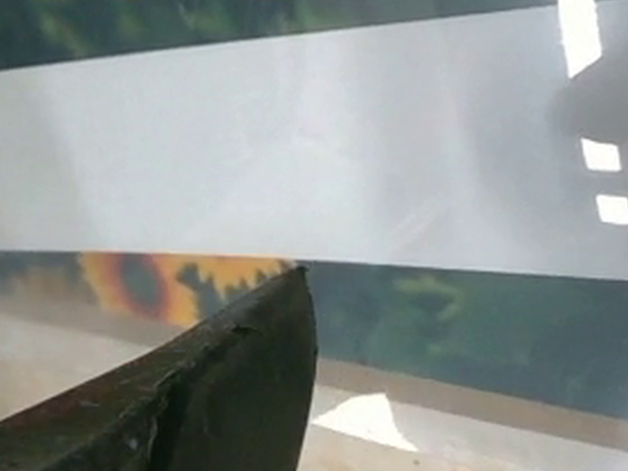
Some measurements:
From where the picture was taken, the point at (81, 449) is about 89 millimetres away.
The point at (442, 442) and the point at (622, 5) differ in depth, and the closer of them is the point at (622, 5).
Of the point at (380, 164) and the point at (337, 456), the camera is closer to the point at (380, 164).
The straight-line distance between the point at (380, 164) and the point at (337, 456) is 92 millimetres.
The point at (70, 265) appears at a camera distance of 301 millimetres.
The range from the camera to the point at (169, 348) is 118 millimetres.
